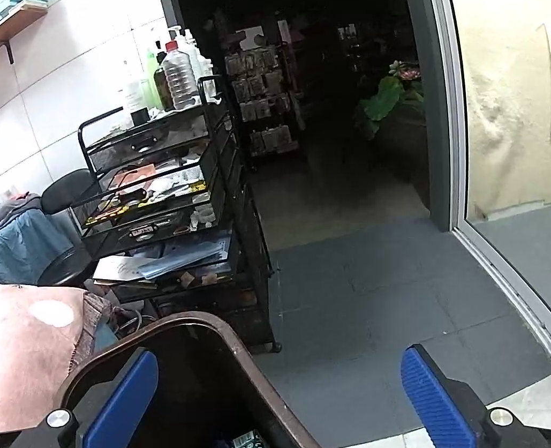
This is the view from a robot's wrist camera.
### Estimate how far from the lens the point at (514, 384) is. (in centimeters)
70.0cm

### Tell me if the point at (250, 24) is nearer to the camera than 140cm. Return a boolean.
false

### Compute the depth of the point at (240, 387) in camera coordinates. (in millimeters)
323mm

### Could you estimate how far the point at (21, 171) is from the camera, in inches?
47.9in

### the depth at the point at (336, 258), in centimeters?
151.8cm

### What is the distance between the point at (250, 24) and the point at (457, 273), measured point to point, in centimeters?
283.9cm

